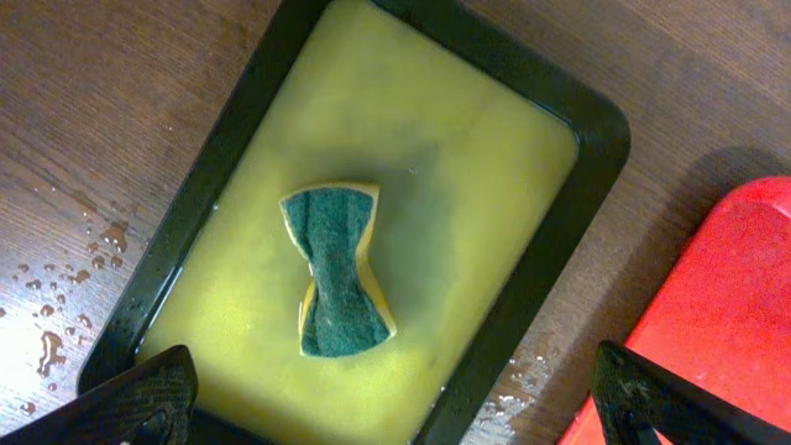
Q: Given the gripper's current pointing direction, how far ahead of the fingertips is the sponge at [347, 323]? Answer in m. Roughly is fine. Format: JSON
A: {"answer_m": 0.10}
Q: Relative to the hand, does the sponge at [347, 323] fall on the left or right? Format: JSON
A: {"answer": "left"}
